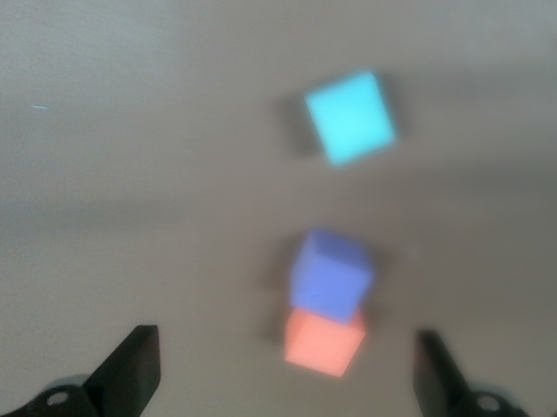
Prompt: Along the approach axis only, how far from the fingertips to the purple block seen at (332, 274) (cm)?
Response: 24.1

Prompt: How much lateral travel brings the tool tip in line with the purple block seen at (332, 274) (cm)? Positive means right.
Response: +2.7

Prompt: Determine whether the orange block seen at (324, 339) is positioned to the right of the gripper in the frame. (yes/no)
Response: yes

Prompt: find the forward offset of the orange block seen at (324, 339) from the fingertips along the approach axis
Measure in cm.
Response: 25.9

